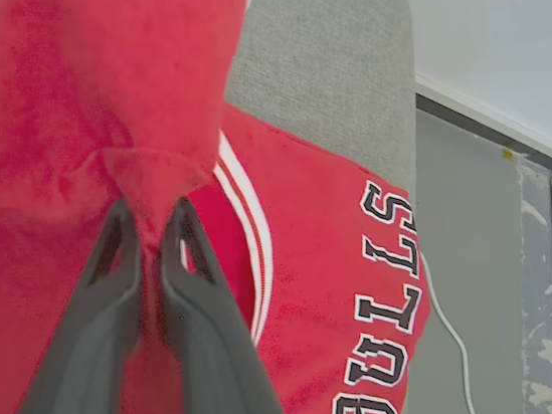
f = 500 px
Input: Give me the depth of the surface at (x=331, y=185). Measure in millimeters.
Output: 310mm
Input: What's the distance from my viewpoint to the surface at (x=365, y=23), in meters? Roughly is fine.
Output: 0.39m
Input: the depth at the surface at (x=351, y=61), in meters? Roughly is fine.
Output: 0.37m
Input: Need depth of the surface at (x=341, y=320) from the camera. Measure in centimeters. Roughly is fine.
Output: 30cm
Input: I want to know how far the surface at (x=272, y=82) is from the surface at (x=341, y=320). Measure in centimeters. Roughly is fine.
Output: 15cm
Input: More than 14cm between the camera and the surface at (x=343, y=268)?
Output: yes
